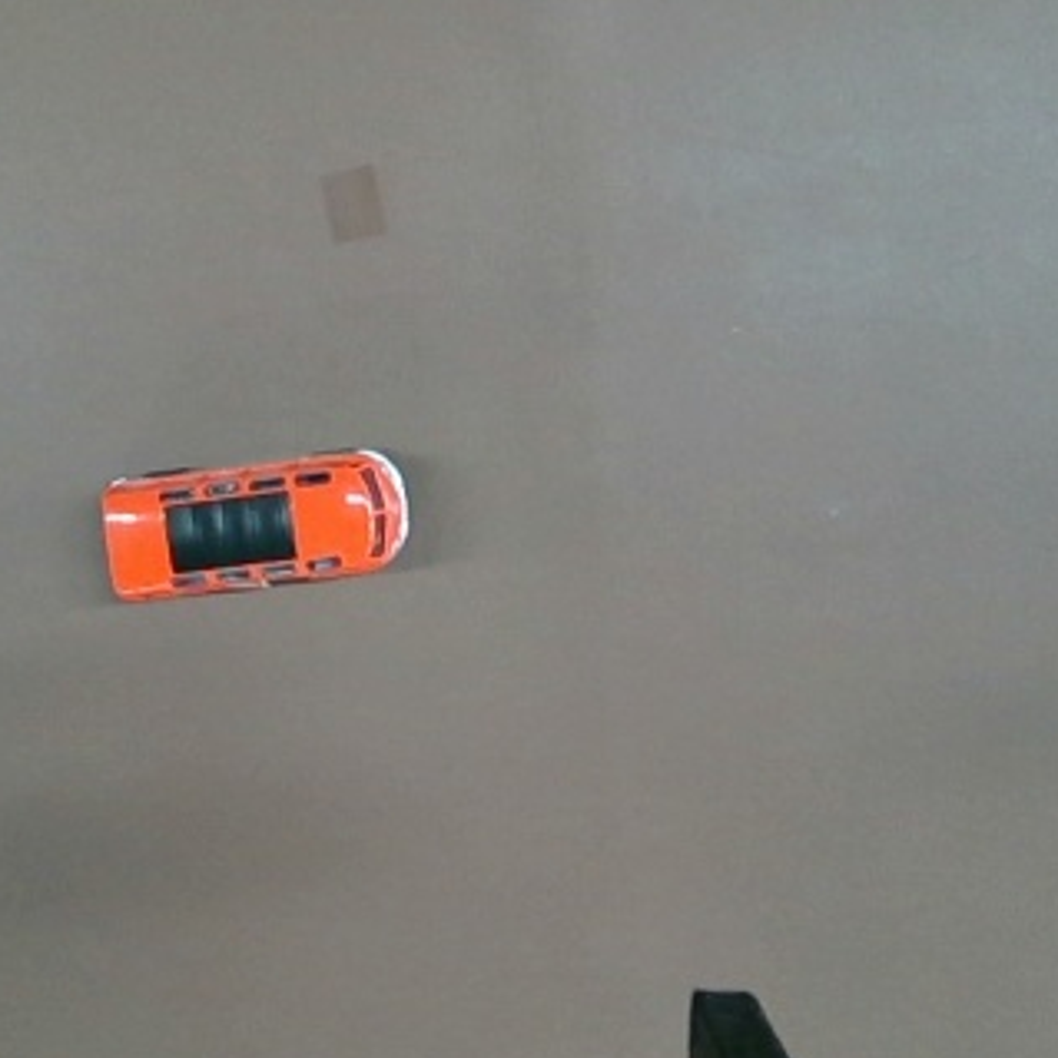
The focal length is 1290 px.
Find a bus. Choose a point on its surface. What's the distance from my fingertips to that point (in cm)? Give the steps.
Where the fingertips would meet: at (317, 1021), depth ≈ 16.4 cm
Bus: at (260, 532), depth ≈ 50.9 cm
Ahead = object depth - fingertip depth = 50.9 - 16.4 = 34.5 cm
Right of the fingertips ≈ -4.4 cm
Down from the fingertips ≈ -6.3 cm
Total distance = sqrt(ahead^2 + right^2 + down^2) = sqrt(34.5^2 + (-4.4)^2 + (-6.3)^2) = 35.3 cm
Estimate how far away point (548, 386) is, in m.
0.55
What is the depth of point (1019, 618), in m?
0.56
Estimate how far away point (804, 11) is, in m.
0.53
